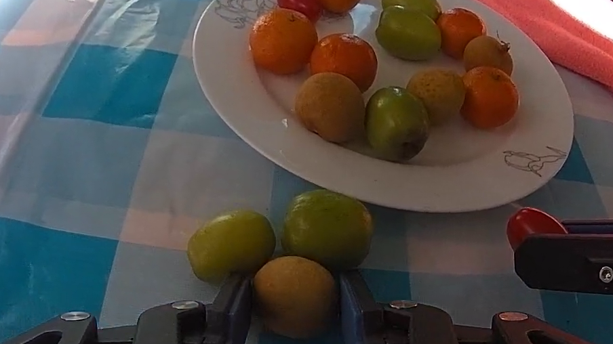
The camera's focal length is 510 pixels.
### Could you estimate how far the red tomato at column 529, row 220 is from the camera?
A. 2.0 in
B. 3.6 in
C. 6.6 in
C.

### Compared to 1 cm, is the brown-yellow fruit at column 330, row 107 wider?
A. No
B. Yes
B.

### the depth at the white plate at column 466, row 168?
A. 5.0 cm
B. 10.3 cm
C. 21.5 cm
C.

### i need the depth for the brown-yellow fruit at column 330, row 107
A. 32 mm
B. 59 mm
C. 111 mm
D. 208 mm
D.

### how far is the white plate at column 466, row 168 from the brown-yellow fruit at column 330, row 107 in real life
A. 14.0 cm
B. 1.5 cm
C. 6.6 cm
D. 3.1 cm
C.

